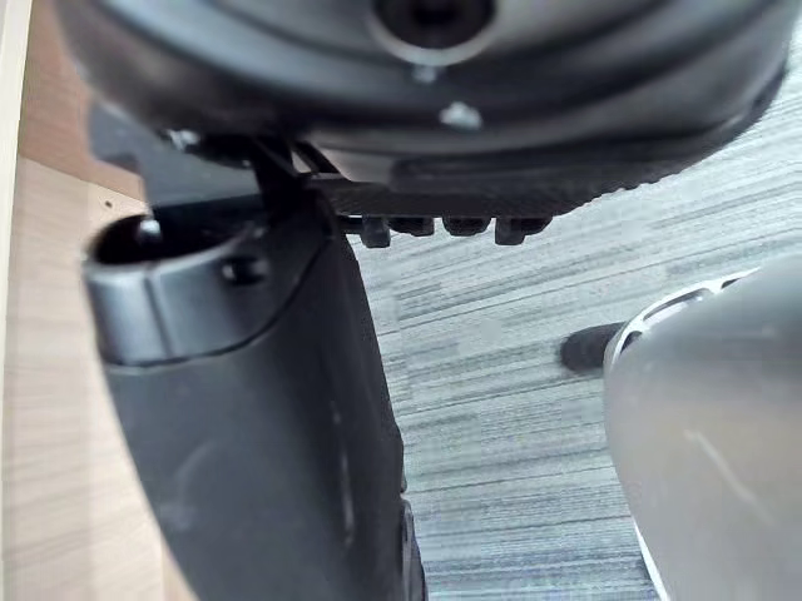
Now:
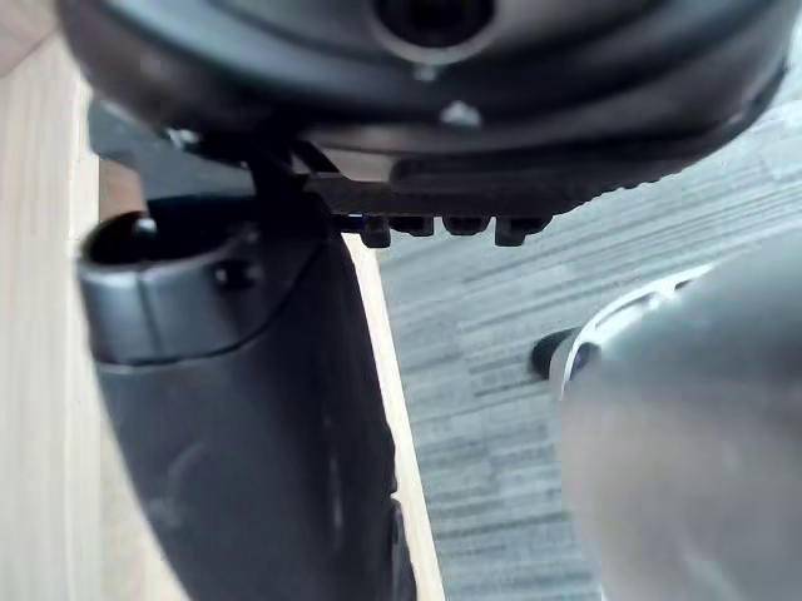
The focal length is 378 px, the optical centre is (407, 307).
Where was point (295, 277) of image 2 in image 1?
on the gripper
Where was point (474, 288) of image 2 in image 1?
hidden
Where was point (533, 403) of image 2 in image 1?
[444, 323]
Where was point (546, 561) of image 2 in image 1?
[445, 456]
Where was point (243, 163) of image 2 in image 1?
on the gripper
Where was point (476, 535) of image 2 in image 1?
hidden
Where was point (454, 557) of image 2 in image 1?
hidden
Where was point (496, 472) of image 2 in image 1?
[409, 383]
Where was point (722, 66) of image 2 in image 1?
on the gripper
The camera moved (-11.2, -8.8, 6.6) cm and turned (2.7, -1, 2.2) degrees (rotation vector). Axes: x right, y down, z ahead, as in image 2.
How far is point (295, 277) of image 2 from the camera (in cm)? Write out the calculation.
In image 1: it moves with the camera, so can't triangulate
Depth ≈ 5.0 cm
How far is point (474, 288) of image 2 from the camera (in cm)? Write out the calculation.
In image 1: hidden, so can't triangulate
Depth ≈ 61.7 cm
